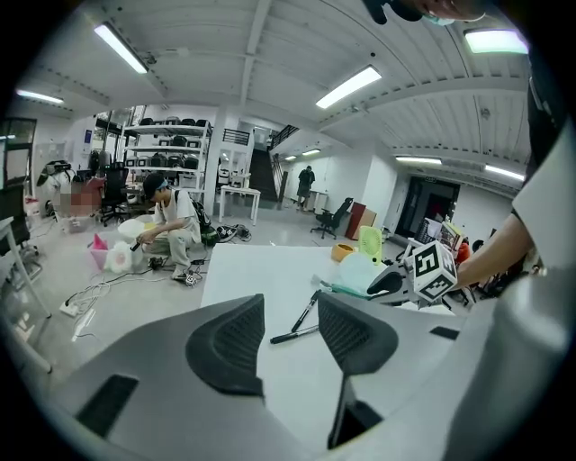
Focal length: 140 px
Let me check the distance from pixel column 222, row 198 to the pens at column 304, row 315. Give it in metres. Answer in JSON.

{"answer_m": 2.72}

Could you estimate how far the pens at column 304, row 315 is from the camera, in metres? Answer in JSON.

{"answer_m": 0.24}

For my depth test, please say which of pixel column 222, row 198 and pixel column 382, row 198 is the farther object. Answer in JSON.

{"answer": "pixel column 382, row 198"}

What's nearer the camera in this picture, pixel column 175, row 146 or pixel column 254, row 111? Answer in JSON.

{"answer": "pixel column 175, row 146"}

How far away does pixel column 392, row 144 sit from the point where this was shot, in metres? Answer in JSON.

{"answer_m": 2.76}

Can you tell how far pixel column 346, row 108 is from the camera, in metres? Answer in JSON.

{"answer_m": 2.07}

